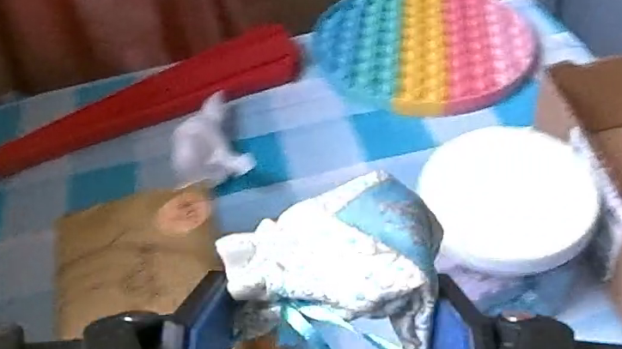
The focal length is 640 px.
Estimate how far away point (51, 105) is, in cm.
54.7
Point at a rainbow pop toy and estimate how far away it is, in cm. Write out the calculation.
Pixel: (416, 49)
Opposite edges: (311, 49), (536, 49)
Apparent size = 536 − 311 = 225 px
True size ≈ 20.1 cm
Distance = focal length × true size / apparent size = 640 × 20.1 / 225 = 57.2 cm
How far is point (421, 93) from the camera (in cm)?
50.5
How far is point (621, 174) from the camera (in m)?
0.422
